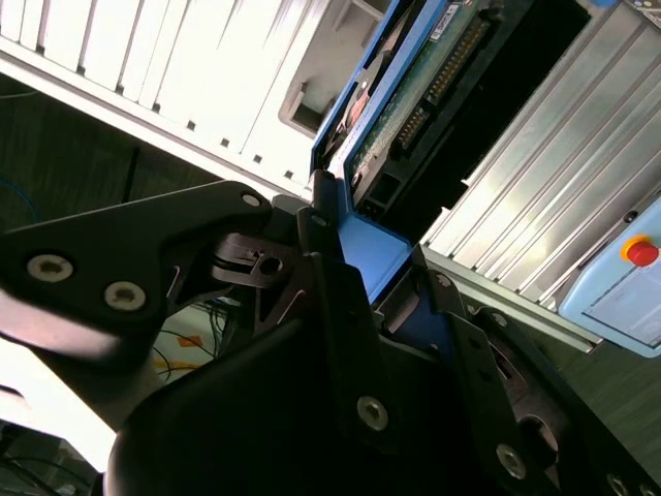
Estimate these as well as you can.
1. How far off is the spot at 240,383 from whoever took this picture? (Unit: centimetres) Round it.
7 cm.
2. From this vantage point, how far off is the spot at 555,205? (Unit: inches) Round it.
20 in.
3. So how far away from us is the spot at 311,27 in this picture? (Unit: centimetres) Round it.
40 cm.
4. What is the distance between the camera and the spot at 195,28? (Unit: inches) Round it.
16 in.
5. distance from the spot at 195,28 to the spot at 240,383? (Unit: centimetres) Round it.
42 cm.
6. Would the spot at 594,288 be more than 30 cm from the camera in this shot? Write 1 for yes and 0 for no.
1
